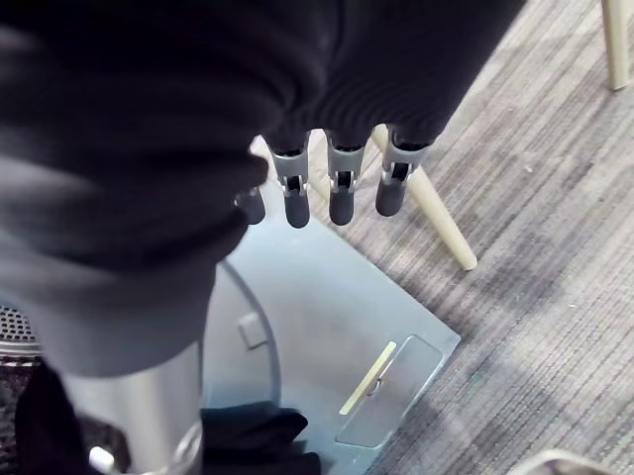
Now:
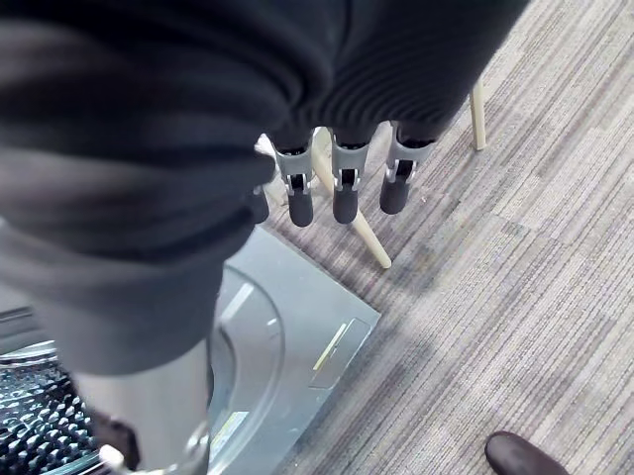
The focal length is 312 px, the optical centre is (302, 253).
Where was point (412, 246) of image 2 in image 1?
[512, 237]
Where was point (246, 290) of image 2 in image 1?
hidden
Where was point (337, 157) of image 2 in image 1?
on the gripper
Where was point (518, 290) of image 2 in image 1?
out of view
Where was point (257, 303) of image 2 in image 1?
hidden
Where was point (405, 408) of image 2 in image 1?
out of view
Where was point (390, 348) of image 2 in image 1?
[479, 394]
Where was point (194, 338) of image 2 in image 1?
on the gripper
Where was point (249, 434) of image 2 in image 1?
out of view
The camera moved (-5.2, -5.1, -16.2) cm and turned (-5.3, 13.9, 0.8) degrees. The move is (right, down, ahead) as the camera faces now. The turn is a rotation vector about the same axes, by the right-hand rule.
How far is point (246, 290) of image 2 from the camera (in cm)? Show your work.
Same point in image 1: hidden, so can't triangulate
Depth ≈ 30.4 cm
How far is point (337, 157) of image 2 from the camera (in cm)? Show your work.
Same point in image 1: it moves with the camera, so can't triangulate
Depth ≈ 14.4 cm
